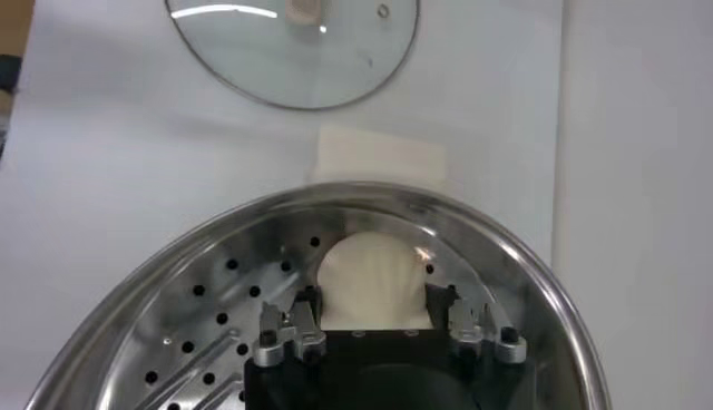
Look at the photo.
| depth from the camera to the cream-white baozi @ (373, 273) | 0.236 m |
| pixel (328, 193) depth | 0.244 m |
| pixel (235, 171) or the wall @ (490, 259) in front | the wall @ (490, 259) |
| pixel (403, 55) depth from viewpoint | 0.433 m |
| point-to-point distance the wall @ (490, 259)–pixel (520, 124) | 0.283 m |
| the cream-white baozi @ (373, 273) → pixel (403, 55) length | 0.302 m |
